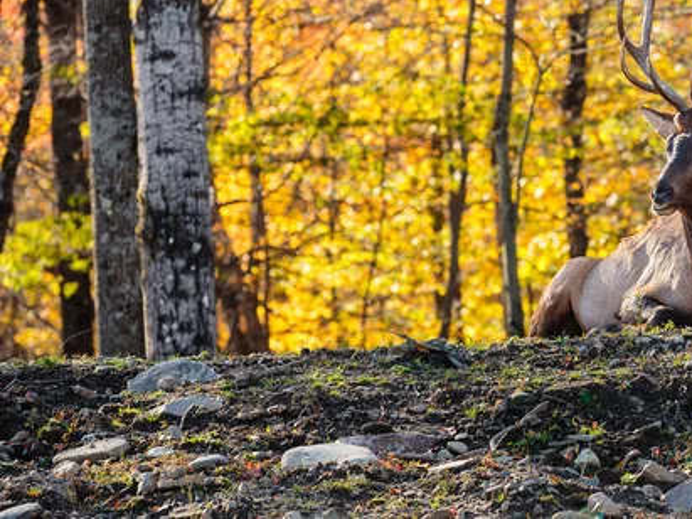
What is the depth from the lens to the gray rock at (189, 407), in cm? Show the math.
Edge pixels: (156, 412), (224, 399)
Actual span parallel to the image plane ≈ 25.5 cm
Span in the image = √((224 − 156)² + (412 − 399)²) = 69 px
Focal length ≈ 2930 px
Distance from the camera = focal length × actual span / span in the image = 2930 × 25.5 / 69 = 1082.8 cm
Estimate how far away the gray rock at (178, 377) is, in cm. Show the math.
Edge pixels: (126, 386), (215, 370)
Actual span parallel to the image plane ≈ 36.6 cm
Span in the image = √((215 − 126)² + (386 − 370)²) = 90 px
Distance from the camera = focal length × actual span / span in the image = 2930 × 36.6 / 90 = 1191.5 cm
